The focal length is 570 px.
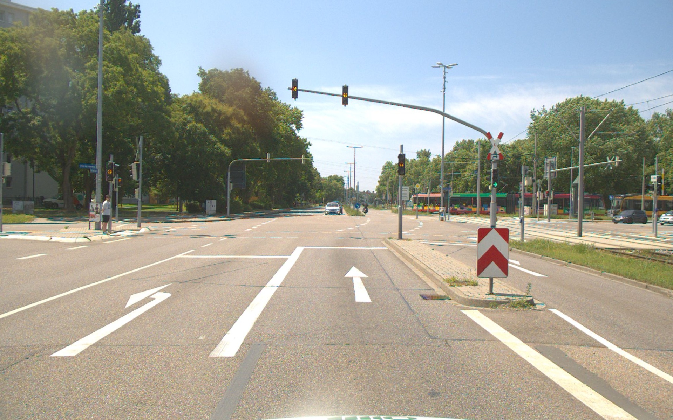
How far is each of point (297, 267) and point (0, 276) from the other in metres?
6.25

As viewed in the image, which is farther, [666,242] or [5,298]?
[666,242]

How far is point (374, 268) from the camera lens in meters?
13.1

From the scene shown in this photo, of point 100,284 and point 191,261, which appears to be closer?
point 100,284

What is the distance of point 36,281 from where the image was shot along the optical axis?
1096 cm

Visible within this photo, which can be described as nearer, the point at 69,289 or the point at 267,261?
the point at 69,289

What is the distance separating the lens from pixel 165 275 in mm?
11693

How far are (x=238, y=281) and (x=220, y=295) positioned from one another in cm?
169

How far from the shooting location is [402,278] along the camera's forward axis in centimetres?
1150

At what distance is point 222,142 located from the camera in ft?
183

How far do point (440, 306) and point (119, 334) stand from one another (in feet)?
14.9

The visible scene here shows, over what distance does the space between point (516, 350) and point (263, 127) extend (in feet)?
197

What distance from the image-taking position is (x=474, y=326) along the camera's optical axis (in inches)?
279

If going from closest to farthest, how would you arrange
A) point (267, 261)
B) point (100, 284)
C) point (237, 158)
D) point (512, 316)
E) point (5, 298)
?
point (512, 316), point (5, 298), point (100, 284), point (267, 261), point (237, 158)

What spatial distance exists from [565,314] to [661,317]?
4.61 ft

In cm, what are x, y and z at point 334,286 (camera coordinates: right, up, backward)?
(-13, -138, -1021)

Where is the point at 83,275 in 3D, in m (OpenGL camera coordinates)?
(-5.36, -1.36, -11.76)

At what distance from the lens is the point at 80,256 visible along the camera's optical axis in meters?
16.1

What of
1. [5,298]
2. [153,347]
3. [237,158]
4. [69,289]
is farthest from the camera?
[237,158]

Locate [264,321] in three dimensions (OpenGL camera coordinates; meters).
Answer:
(-0.99, -1.41, -7.24)

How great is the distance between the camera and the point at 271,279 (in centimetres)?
1115

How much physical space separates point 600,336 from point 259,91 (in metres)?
62.3

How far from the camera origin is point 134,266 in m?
13.3
